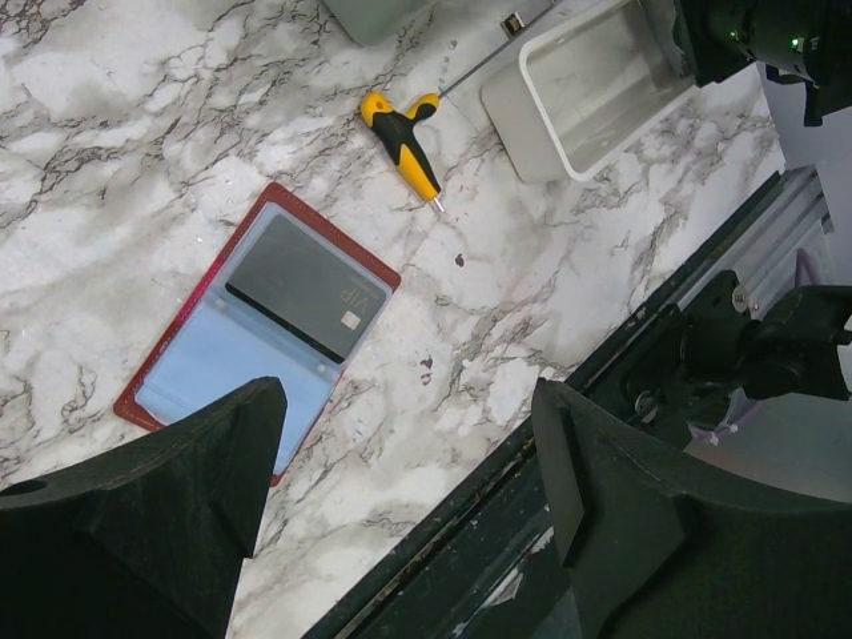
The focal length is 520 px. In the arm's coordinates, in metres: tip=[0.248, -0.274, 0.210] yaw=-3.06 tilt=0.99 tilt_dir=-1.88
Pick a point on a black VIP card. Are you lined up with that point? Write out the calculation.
Black VIP card: pixel (294, 276)
Spot straight below the gripper: (264, 361)
Offset right in the image ≈ 0.017 m
Offset up in the image ≈ 0.051 m
Image right, in the arm's axes = (cos(yaw), sin(yaw)) = (cos(-3.06), sin(-3.06)) = (-0.997, -0.082)
Image up, in the arm's axes = (-sin(yaw), cos(yaw)) = (0.082, -0.997)
Move = offset right × image right + offset up × image up = 0.017 × (-0.997, -0.082) + 0.051 × (0.082, -0.997) = (-0.013, -0.052) m
New position = tip + move = (0.248, -0.274) + (-0.013, -0.052) = (0.235, -0.326) m
Distance to move = √((-0.013)² + (-0.052)²) = 0.054 m
Lined up (within 0.02 m)? 0.054 ≥ 0.02, so no
